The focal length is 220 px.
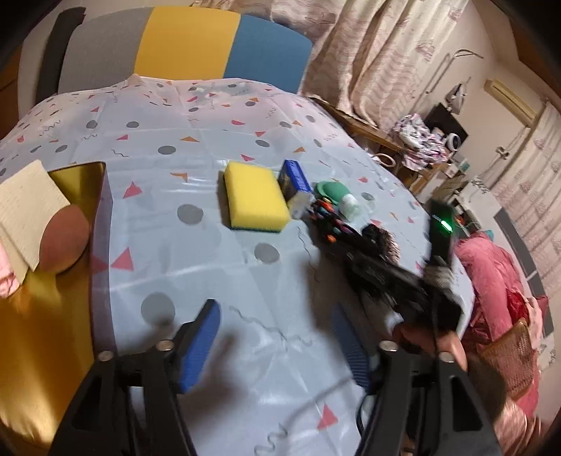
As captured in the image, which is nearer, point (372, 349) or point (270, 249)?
point (372, 349)

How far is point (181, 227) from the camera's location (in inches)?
8.51

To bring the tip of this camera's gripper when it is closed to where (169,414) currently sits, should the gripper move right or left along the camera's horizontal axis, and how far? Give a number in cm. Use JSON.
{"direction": "left", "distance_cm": 3.0}

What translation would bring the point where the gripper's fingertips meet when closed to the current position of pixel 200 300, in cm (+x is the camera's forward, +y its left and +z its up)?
(5.0, 6.7, -1.4)

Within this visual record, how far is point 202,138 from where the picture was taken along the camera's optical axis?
349mm

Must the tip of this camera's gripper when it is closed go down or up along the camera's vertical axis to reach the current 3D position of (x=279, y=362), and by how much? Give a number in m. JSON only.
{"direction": "down", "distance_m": 0.069}

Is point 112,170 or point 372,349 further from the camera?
point 112,170

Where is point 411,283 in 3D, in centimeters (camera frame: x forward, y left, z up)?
(15.5, -11.5, -3.2)

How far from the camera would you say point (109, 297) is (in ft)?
0.470

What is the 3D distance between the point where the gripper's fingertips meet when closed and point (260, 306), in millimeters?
76

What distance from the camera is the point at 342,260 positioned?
0.942ft

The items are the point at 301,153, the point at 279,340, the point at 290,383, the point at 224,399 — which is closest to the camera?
the point at 224,399

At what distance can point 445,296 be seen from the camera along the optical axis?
0.449 feet

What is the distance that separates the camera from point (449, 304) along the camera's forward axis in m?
0.132

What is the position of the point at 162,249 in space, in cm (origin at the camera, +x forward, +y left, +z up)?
(19.2, 11.2, -0.4)

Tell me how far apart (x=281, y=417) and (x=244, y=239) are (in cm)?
18.9

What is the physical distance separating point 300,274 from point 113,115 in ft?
1.705

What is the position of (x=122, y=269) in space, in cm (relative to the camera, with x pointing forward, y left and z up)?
(16.4, 14.3, -2.2)

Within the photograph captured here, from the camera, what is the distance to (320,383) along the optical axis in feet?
0.556

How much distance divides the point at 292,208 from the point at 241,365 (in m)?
0.203

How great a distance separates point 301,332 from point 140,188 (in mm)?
249

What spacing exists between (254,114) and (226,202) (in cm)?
37.0

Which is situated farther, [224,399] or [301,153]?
[301,153]

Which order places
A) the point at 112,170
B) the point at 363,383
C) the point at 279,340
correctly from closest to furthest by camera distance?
1. the point at 363,383
2. the point at 279,340
3. the point at 112,170

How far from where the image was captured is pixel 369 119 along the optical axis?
1068 millimetres

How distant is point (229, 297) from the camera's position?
0.194 meters

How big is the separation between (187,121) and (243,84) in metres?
0.319
